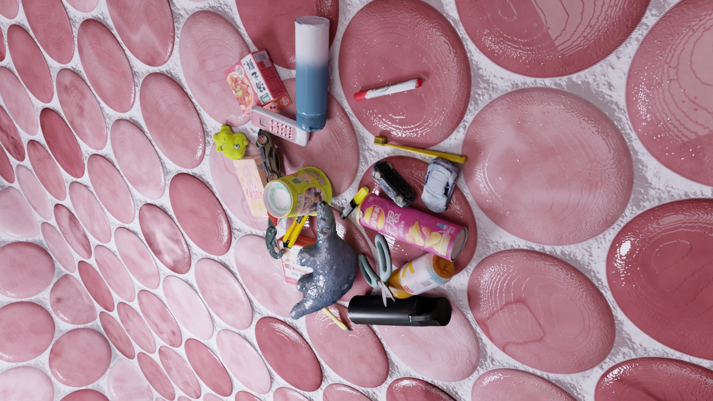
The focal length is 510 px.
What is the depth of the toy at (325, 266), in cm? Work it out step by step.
Edge pixels: (324, 202), (310, 313)
True size parallel to the image plane ≈ 25.7 cm
Apparent size = √((324 − 310)² + (313 − 202)²) = 112 px
Depth = focal length × true size / apparent size = 510 × 25.7 / 112 = 117.0 cm
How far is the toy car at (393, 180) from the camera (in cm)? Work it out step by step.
Edge pixels: (374, 163), (411, 204)
True size parallel to the image plane ≈ 10.5 cm
Apparent size = √((411 − 374)² + (204 − 163)²) = 55 px
Depth = focal length × true size / apparent size = 510 × 10.5 / 55 = 97.4 cm
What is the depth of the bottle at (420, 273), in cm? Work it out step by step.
Edge pixels: (390, 291), (452, 262)
True size parallel to the image plane ≈ 14.0 cm
Apparent size = √((452 − 390)² + (291 − 262)²) = 68 px
Depth = focal length × true size / apparent size = 510 × 14.0 / 68 = 105.0 cm
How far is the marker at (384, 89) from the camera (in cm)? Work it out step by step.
Edge pixels: (353, 98), (422, 82)
True size parallel to the image plane ≈ 12.6 cm
Apparent size = √((422 − 353)² + (98 − 82)²) = 71 px
Depth = focal length × true size / apparent size = 510 × 12.6 / 71 = 90.5 cm
